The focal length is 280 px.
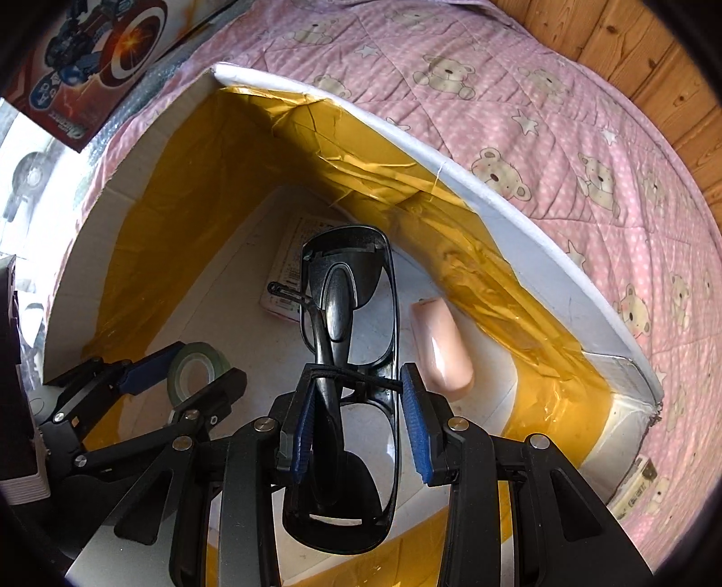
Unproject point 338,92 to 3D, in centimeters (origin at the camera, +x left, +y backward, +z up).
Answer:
(1.7, -19.9, 18.6)

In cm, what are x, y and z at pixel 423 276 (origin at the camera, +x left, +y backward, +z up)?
(-4.0, -16.8, 1.4)

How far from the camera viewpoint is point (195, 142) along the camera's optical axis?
9.9 centimetres

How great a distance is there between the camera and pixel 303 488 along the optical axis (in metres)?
0.088

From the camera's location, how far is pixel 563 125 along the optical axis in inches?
6.90

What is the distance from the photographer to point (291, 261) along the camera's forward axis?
0.176 metres

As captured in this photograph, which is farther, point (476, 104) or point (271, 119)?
point (476, 104)

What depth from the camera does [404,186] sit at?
8.4cm

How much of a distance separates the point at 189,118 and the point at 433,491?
25.6 centimetres

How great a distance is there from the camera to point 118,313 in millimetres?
121

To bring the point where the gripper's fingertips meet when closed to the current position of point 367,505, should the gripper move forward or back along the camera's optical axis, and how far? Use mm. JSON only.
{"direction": "back", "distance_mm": 40}

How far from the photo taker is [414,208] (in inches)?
3.84

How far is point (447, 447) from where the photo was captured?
71 millimetres

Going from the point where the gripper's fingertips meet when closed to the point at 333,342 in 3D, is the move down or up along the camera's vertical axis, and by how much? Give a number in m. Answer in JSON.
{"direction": "up", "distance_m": 0.019}

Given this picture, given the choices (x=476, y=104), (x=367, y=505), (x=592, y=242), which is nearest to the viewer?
(x=367, y=505)

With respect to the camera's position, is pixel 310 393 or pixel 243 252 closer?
pixel 310 393

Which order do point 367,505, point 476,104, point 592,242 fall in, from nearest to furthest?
point 367,505
point 592,242
point 476,104

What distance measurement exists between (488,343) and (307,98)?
16.4 centimetres

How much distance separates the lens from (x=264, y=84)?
0.073 m

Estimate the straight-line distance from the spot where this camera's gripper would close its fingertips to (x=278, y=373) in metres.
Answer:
0.068

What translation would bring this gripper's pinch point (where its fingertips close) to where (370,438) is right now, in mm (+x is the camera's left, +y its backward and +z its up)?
(-7, -23, -47)

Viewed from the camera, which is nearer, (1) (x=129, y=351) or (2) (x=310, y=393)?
(2) (x=310, y=393)

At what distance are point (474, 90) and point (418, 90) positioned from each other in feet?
0.178

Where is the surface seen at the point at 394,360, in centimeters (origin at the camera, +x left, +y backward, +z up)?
(-1.6, -12.0, -2.6)

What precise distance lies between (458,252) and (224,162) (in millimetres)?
124

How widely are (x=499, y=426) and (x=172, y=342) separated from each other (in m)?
0.236

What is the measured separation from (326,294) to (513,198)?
16.2 centimetres
